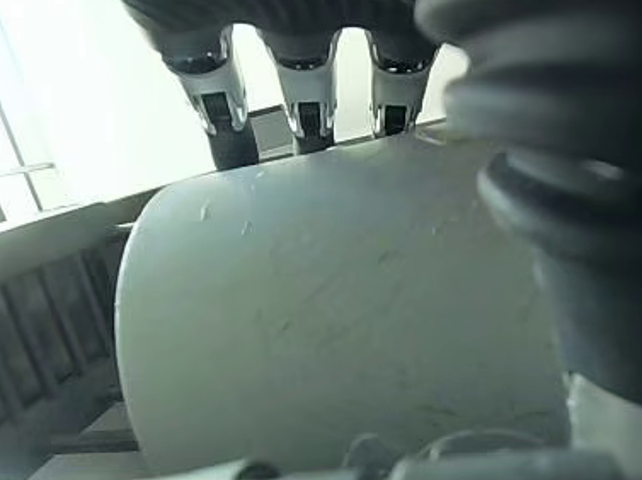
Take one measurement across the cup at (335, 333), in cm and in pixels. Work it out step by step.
Physical size ≈ 5.3 cm
Edges: (316, 155), (348, 448)
Size in pixels = √((348 - 316)² + (448 - 155)²) = 295 px
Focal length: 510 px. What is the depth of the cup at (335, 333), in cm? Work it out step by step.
Distance from the camera = focal length · physical size / size in pixels = 510 · 5.3 / 295 = 9.2 cm
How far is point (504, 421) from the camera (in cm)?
7.9
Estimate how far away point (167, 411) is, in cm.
8.6
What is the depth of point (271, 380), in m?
0.085
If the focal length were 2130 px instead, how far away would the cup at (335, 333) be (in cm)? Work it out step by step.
Distance from the camera = focal length · physical size / size in pixels = 2130 · 5.3 / 295 = 38.3 cm
